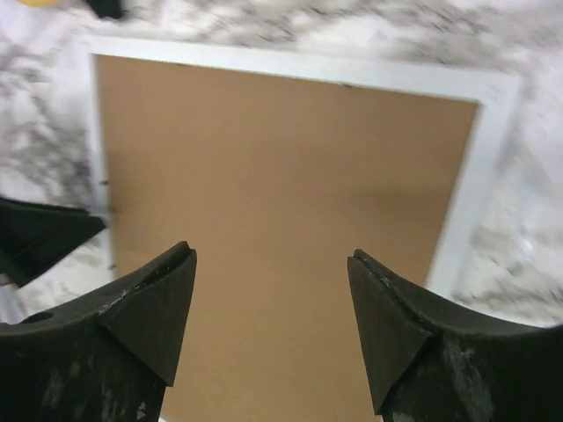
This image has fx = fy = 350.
**Question:** I'd like the distance from the camera to point (522, 189).
**Answer:** 190 mm

**Question:** Are the camera and point (142, 330) more than 60 mm apart? (yes/no)
**Answer:** Yes

**Question:** Tell me the distance from the camera to point (413, 211).
**Answer:** 220 mm

